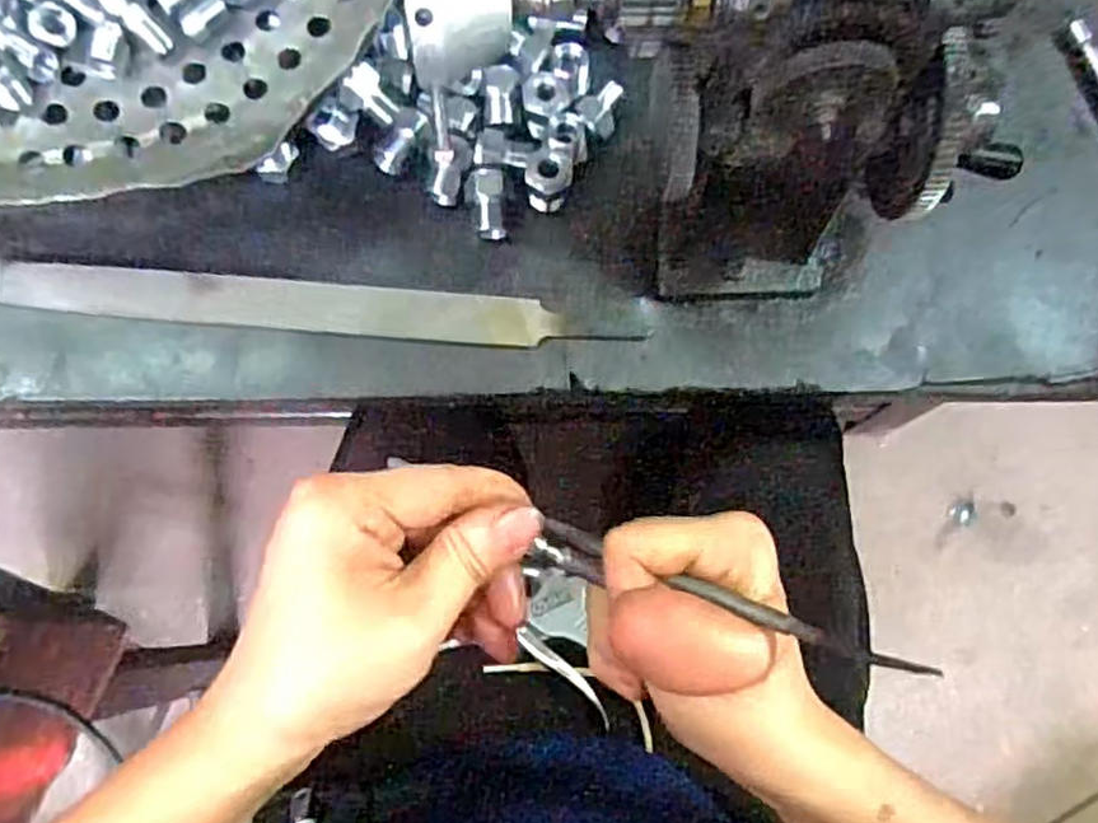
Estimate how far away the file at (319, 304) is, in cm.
40.6
